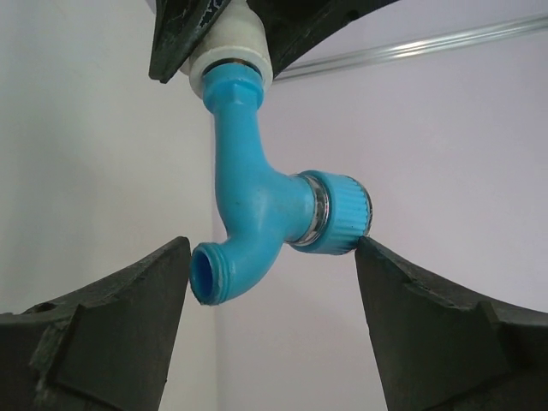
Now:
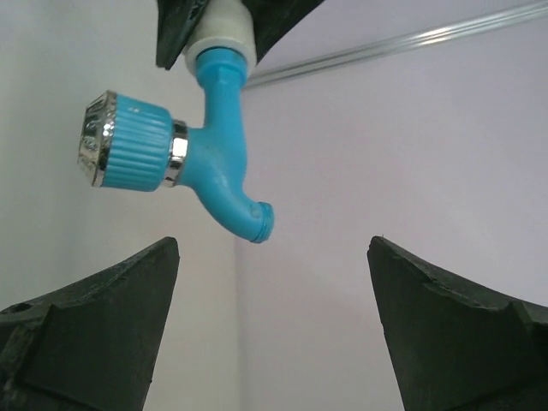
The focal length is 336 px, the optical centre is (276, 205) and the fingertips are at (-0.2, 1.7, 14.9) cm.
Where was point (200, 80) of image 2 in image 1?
[210, 99]
